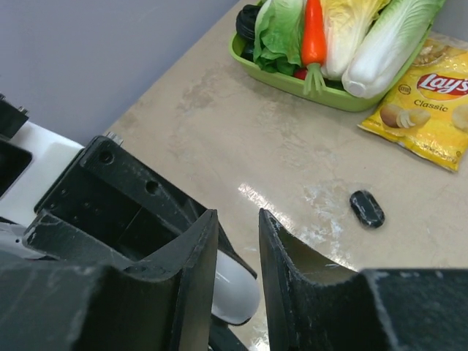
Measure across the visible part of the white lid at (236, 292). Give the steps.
Real size ≈ 3.2 cm
Edge pixels: (234, 325), (239, 263)
Size in pixels = √((239 − 234)² + (325 − 263)²) = 62 px
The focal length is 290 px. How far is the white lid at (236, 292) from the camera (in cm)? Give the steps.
Distance from the camera = focal length × real size / size in pixels = 290 × 3.2 / 62 = 15.0 cm
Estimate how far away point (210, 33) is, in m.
0.760
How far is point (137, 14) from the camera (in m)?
0.641
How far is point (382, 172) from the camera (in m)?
0.497
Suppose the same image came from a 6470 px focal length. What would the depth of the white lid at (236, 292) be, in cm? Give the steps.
Distance from the camera = focal length × real size / size in pixels = 6470 × 3.2 / 62 = 333.9 cm
